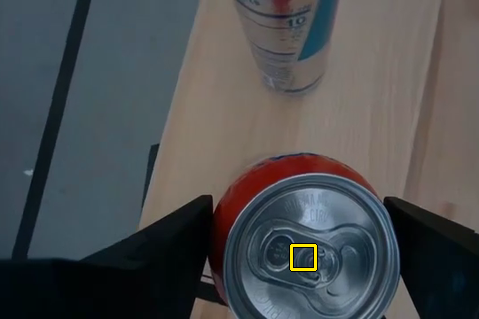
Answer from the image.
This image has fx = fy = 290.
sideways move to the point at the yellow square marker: 0.3 cm left
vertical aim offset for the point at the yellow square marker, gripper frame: 0.2 cm down
